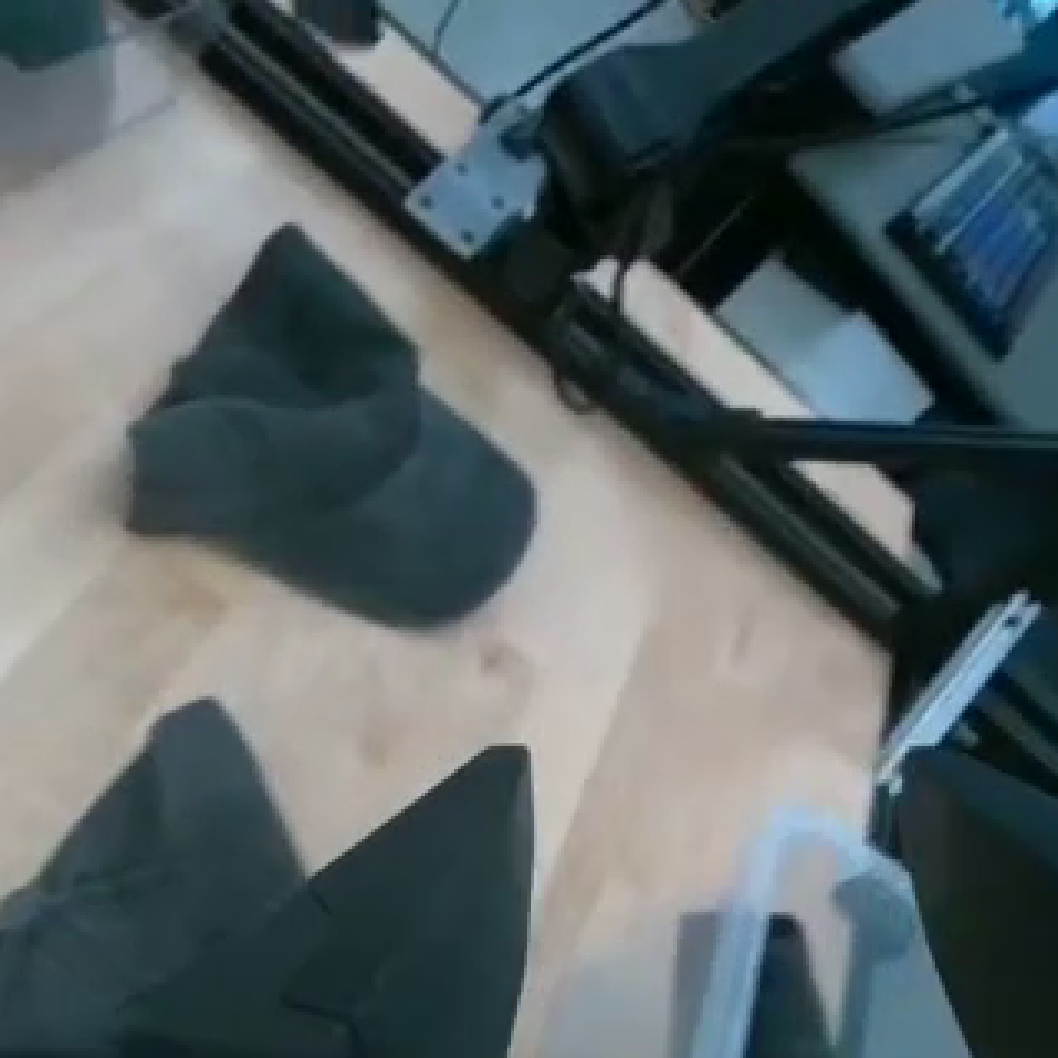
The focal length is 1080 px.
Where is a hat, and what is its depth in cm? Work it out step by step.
Pixel: (306, 462)
Endpoints: (186, 358), (500, 586)
Apparent size = √((500 − 186)² + (586 − 358)²) = 388 px
Physical size ≈ 17.6 cm
Distance from the camera = focal length × physical size ÷ apparent size = 1080 × 17.6 ÷ 388 = 49.0 cm
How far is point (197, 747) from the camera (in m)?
0.38
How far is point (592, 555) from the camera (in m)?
0.61
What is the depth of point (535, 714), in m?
0.53
